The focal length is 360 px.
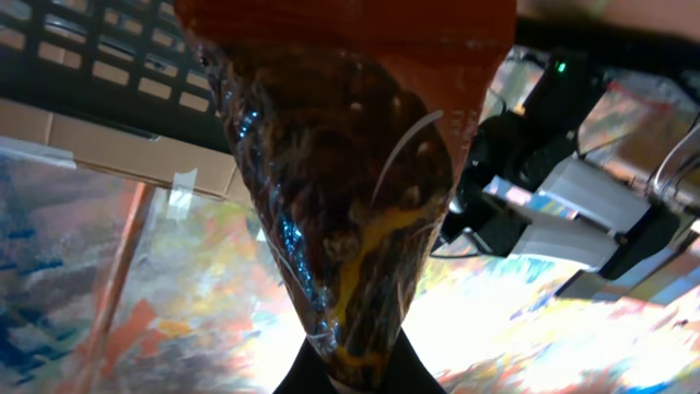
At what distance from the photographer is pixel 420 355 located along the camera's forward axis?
169.1cm

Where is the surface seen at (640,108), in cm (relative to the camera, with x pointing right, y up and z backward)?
(109.6, 32.3, -131.2)

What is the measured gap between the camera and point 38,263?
831 mm

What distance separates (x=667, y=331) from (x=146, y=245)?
3496 mm

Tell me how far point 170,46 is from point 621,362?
3601mm

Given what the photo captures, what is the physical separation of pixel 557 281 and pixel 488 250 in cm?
170.2

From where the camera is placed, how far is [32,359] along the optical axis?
95.6 centimetres

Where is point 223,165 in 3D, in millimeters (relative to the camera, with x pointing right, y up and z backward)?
(-301, 72, -867)

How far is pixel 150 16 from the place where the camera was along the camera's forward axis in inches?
11.67

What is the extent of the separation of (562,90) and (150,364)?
1.309 meters

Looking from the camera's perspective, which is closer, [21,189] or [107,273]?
[21,189]

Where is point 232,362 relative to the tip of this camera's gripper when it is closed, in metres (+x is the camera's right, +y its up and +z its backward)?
(-0.405, -0.556, -1.152)

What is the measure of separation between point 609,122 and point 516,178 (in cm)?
123.7

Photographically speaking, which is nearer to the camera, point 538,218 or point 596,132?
point 538,218

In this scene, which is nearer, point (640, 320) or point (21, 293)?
point (21, 293)

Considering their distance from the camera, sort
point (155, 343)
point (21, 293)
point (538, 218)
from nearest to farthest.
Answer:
point (538, 218), point (21, 293), point (155, 343)

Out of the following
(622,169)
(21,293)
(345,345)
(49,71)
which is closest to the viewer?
(345,345)

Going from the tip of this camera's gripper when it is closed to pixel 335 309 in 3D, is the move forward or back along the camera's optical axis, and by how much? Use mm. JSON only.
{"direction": "back", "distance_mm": 30}

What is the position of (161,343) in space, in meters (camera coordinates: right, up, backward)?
(-0.576, -0.458, -1.092)

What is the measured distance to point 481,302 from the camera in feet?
5.415

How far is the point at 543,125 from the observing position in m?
0.376

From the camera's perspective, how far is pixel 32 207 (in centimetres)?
76.5

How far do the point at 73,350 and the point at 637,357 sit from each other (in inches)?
140.17

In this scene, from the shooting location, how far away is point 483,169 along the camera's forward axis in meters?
0.391

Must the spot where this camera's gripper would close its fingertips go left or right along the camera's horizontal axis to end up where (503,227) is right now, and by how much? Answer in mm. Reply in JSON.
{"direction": "right", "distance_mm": 178}

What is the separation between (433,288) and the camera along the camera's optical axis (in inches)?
56.78

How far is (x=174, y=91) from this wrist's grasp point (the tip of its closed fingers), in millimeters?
314
